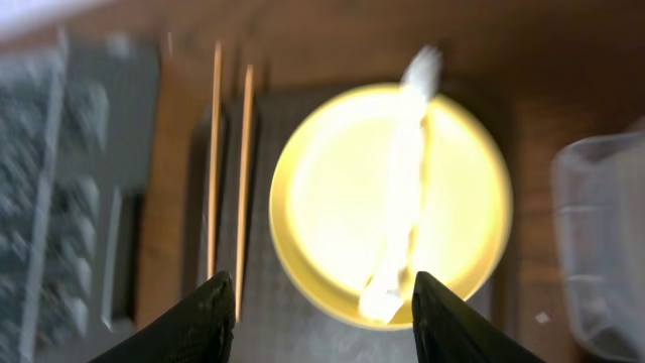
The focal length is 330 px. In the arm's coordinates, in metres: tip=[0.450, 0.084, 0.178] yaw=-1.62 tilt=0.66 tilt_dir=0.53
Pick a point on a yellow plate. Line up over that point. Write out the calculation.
Yellow plate: pixel (328, 187)
Going straight down, the gripper lands at: (408, 248)
Gap right in the image ≈ -0.069 m
Gap up in the image ≈ 0.051 m
Image right, in the arm's axes = (cos(yaw), sin(yaw)) = (cos(-1.62), sin(-1.62)) = (-0.049, -0.999)
Image up, in the arm's axes = (-sin(yaw), cos(yaw)) = (0.999, -0.049)
Move = gap right × image right + gap up × image up = -0.069 × (-0.049, -0.999) + 0.051 × (0.999, -0.049) = (0.054, 0.066) m
Goal = tip + move = (0.450, 0.084) + (0.054, 0.066) = (0.504, 0.150) m
Length of the move = √(0.054² + 0.066²) = 0.085 m
Lined up already (within 0.02 m)? 0.085 ≥ 0.02, so no
